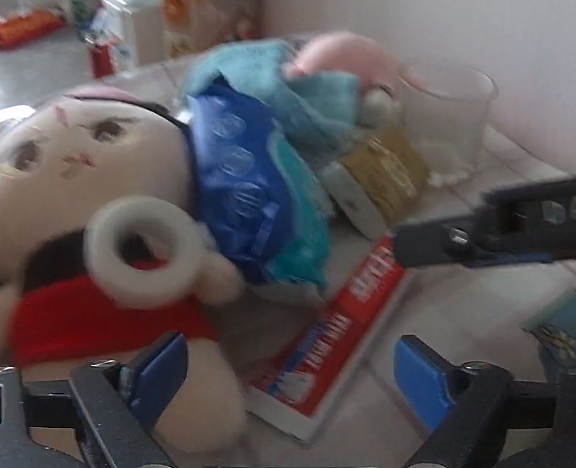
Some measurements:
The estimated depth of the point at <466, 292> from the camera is 24.4 cm.
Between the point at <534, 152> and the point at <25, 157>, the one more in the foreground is the point at <25, 157>.
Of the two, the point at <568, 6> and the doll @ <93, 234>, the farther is the point at <568, 6>.
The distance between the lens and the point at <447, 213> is 30.2 cm.
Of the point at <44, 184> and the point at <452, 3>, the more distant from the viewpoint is the point at <452, 3>.
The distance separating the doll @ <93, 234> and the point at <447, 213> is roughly 22.8 cm.
